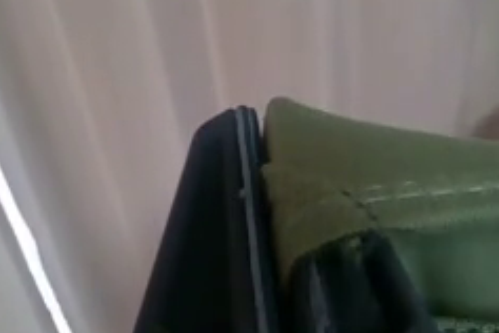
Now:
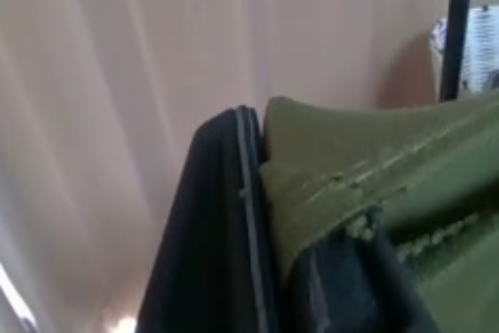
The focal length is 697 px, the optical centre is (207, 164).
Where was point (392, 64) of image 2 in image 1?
[481, 129]
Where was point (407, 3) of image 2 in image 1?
out of view
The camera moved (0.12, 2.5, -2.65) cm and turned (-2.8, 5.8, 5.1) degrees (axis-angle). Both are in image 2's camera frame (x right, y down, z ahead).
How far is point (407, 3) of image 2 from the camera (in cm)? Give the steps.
In image 1: out of view, so can't triangulate
Depth by eye ~ 105.7 cm
